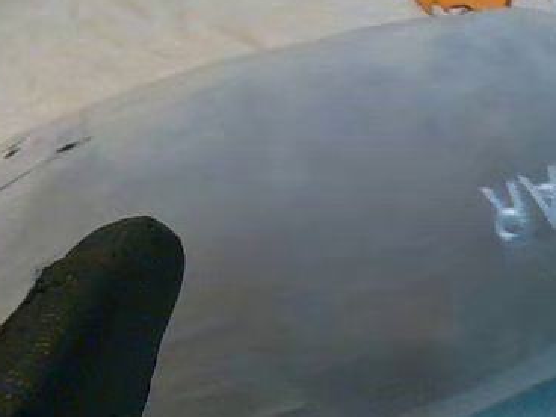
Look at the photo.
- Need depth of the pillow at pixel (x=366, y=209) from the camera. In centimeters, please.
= 21.0
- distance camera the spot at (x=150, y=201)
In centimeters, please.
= 20.8
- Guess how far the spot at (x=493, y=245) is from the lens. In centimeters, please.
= 21.2
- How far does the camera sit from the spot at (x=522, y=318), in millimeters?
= 217
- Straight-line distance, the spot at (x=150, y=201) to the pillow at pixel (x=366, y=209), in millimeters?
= 73
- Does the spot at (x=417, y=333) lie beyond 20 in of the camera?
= no
